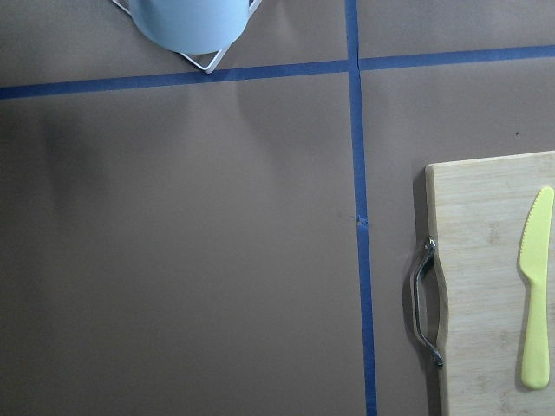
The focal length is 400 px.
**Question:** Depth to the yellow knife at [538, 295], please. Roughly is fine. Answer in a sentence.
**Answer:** I'd say 34 centimeters.

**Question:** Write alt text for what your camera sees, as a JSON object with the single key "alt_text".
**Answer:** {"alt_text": "A grey-brown surface marked with blue lines, with a light blue object at the top and a yellow-green knife on a pale cutting board at the right."}

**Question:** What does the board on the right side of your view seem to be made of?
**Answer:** It seems to be made of wood or bamboo.

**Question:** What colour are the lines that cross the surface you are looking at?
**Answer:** The lines are blue.

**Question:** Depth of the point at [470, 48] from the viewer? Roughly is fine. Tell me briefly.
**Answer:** Roughly 34 centimeters.

